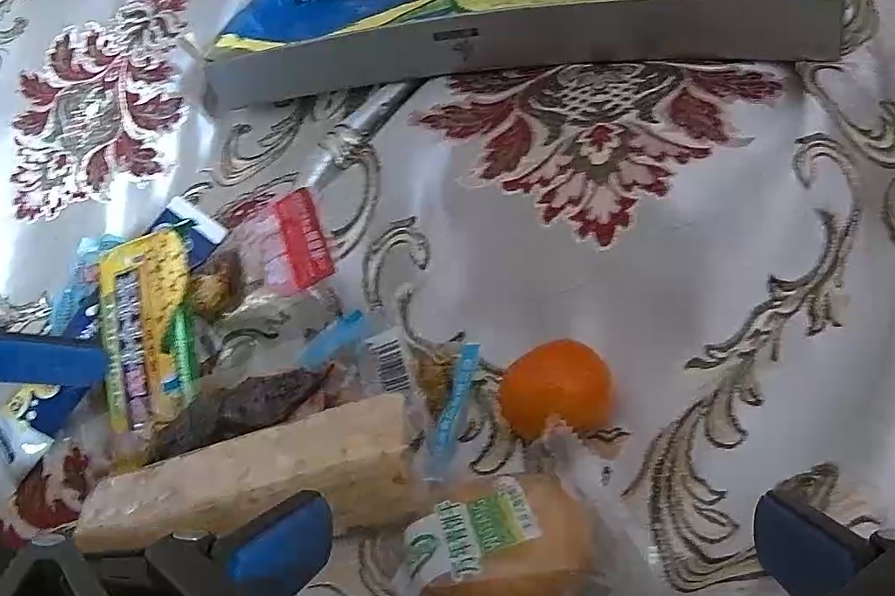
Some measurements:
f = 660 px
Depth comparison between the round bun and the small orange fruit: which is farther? the small orange fruit
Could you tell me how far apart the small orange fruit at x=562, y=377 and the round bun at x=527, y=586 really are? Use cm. 7 centimetres
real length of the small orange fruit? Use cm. 4 centimetres
